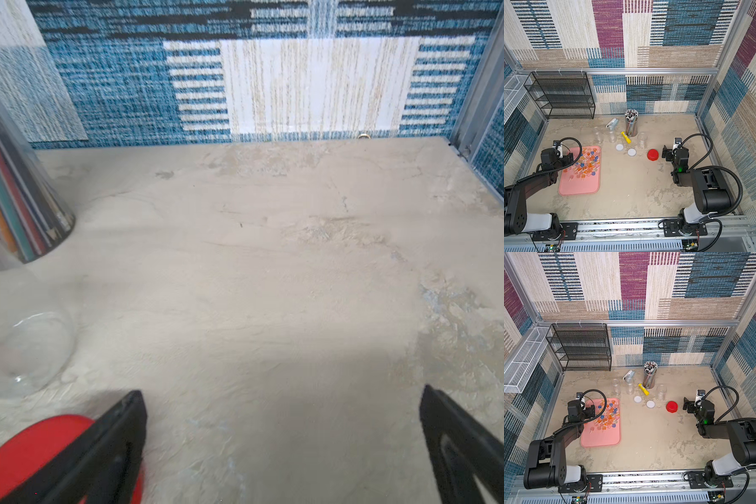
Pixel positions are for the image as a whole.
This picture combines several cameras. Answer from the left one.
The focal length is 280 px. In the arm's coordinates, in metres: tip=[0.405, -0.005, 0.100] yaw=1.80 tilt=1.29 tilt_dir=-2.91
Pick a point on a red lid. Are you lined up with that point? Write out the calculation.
Red lid: pixel (30, 458)
Going straight down, the gripper lands at: (286, 473)
Offset right in the image: about -0.125 m
Offset up in the image: about 0.000 m
Image right, in the arm's axes = (cos(yaw), sin(yaw)) = (cos(1.80), sin(1.80)) = (-0.227, 0.974)
Image up, in the arm's axes = (-sin(yaw), cos(yaw)) = (-0.974, -0.227)
Move = offset right * image right + offset up * image up = -0.125 * (-0.227, 0.974) + 0.000 * (-0.974, -0.227) = (0.028, -0.122) m
Target = tip + move = (0.405, -0.005) + (0.028, -0.122) = (0.433, -0.127) m
Distance to move = sqrt(0.028^2 + (-0.122)^2) = 0.125 m
Lined up (within 0.02 m)? 0.125 >= 0.02, so no
